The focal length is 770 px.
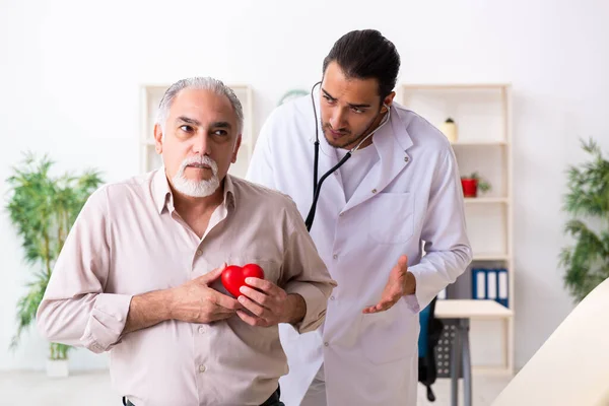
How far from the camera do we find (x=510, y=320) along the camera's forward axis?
5750 millimetres

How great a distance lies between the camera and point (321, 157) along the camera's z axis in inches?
85.5

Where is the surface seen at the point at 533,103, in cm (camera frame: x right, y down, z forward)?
(175, -76, 586)

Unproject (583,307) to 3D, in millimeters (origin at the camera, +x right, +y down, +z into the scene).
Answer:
(740, 276, 2035)

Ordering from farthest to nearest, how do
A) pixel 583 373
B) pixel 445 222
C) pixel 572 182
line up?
pixel 572 182, pixel 445 222, pixel 583 373

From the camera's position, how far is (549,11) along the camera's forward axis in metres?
5.82

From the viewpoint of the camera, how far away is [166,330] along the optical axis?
59.7 inches

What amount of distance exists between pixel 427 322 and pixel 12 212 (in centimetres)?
327

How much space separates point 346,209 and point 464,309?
6.96ft

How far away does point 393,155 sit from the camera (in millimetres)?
2143

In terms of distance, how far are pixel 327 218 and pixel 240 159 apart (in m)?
3.82

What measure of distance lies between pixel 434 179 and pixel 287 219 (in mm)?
621

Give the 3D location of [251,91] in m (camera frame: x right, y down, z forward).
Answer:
(-0.40, -0.83, 5.70)

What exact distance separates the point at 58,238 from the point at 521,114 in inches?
141

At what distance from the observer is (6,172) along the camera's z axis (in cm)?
579

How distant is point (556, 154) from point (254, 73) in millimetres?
2387

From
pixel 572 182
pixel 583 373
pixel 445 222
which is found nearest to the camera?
pixel 583 373

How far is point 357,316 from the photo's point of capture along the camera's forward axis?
6.92 ft

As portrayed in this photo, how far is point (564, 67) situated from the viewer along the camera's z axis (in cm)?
586

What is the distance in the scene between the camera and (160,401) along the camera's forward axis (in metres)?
1.52

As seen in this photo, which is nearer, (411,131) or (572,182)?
(411,131)

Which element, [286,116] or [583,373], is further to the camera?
[286,116]

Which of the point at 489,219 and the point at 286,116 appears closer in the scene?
the point at 286,116
